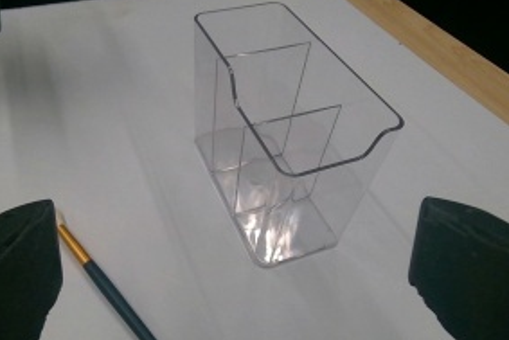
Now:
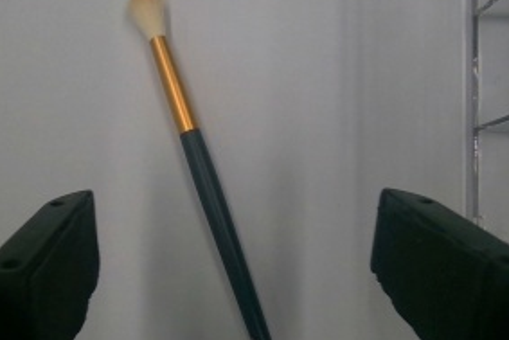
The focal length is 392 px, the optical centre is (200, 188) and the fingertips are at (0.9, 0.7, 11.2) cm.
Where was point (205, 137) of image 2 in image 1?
[101, 267]
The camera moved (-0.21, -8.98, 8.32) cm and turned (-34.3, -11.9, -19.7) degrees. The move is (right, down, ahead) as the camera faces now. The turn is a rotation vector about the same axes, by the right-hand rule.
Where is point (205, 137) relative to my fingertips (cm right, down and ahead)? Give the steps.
In image 1: (101, 267)
Lens distortion: small
Without the rotation = (101, 267) rotated by (34.3, 11.9, 19.7) degrees = (202, 1)
Disparity in y = 1 - 137 = -136 px
Pixels from centre = 1 - 188 = -187 px
Depth = (focal length * move down - pixels from centre * move ahead) / disparity = (392 * (-8.98) - (-187) * 8.32) / (-136) = (-3520.16 - (-1555.84)) / (-136) = -1964.32 / (-136) = 14.4 cm
Right of the camera = (x - centre x) * depth / focal length = (205 - 200) * 14.4 / 392 = 0.2 cm
Down from the camera = (y - centre y) * depth / focal length = (137 - 188) * 14.4 / 392 = -1.9 cm
From the fingertips = (right, down, depth) - fingertips = (0.2, -1.9, 14.4) - (0.9, 0.7, 11.2) = (-0.7, -2.6, 3.2) cm
Would the fingertips close on that exact spot? no
